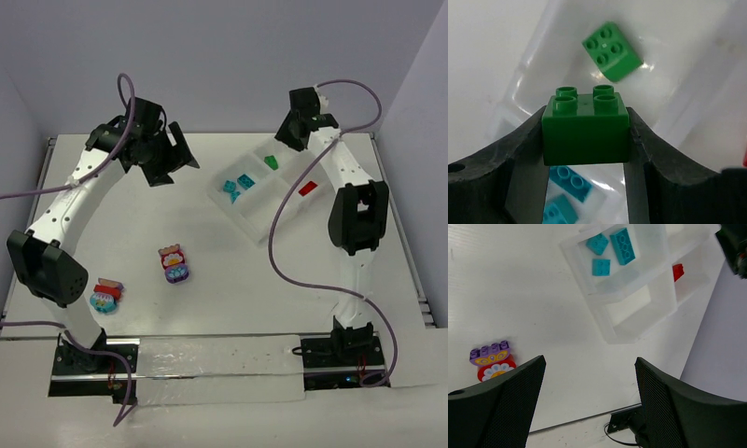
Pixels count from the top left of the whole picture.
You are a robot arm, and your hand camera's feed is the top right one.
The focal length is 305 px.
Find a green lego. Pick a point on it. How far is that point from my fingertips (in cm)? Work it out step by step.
Where the fingertips would meet: pixel (587, 114), depth ≈ 14.9 cm
Green lego: pixel (583, 125), depth ≈ 12.0 cm
Forward = object depth − fingertip depth = 12.0 − 14.9 = -2.9 cm
Right of the fingertips ≈ 0.0 cm
Down from the fingertips ≈ 0.0 cm
Distance = √(forward² + right² + down²) = √((-2.9)² + 0.0² + 0.0²) = 2.9 cm
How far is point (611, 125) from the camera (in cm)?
12.0
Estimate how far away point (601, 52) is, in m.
0.266
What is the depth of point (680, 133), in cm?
19.7
